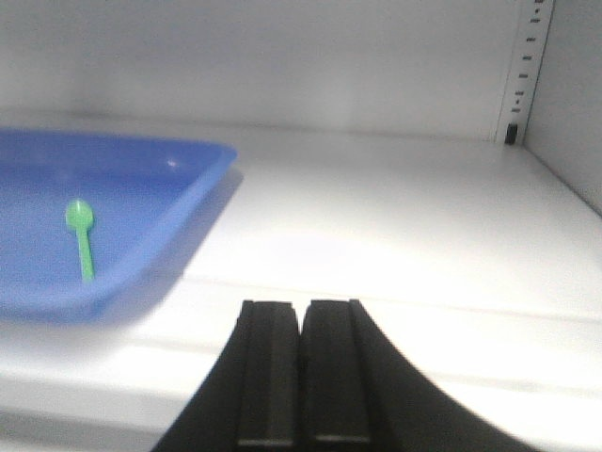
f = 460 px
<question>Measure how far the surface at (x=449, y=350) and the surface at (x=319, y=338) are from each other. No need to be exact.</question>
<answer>approx. 15 cm</answer>
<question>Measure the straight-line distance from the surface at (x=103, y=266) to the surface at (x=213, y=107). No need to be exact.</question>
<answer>approx. 37 cm</answer>
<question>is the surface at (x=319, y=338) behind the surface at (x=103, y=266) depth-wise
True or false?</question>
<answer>false</answer>
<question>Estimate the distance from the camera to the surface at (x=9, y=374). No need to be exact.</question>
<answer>approx. 21 cm</answer>
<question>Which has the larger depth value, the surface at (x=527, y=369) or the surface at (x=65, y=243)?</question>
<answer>the surface at (x=65, y=243)</answer>
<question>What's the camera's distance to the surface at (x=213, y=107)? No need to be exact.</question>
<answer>approx. 60 cm</answer>
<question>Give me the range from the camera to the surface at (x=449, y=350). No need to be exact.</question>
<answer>approx. 22 cm</answer>
